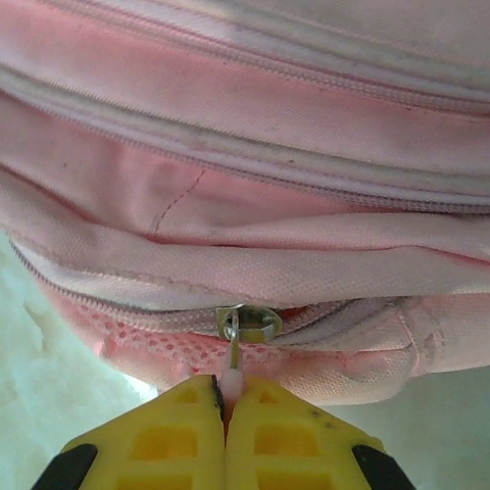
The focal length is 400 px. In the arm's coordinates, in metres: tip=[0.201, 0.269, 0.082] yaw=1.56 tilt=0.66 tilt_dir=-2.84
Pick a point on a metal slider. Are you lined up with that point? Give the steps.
Metal slider: at (249, 323)
Spot straight below the gripper: (266, 366)
Error right in the picture ≈ 0.005 m, after correcting for the viewing angle (in raw pixels, the point is left of the landing spot)
Error up in the picture ≈ 0.018 m
Picture right, in the arm's axes = (cos(yaw), sin(yaw)) = (cos(1.56), sin(1.56)) = (0.011, 1.000)
Picture up, in the arm's axes = (-sin(yaw), cos(yaw)) = (-1.000, 0.011)
Move = error right · picture right + error up · picture up = 0.005 · (0.011, 1.000) + 0.018 · (-1.000, 0.011) = (-0.018, 0.005) m
Goal = tip + move = (0.201, 0.269) + (-0.018, 0.005) = (0.183, 0.274) m
Distance to move = √((-0.018)² + 0.005²) = 0.019 m
Lined up (within 0.02 m)? 0.019 < 0.02, so yes
